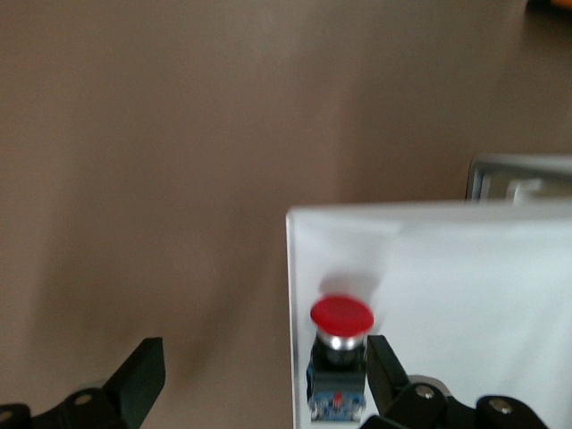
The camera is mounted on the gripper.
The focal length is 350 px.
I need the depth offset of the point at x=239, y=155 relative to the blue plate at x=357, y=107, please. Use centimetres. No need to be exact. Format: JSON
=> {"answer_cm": null}
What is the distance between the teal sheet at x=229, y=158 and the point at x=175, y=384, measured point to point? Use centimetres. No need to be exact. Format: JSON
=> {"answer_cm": null}
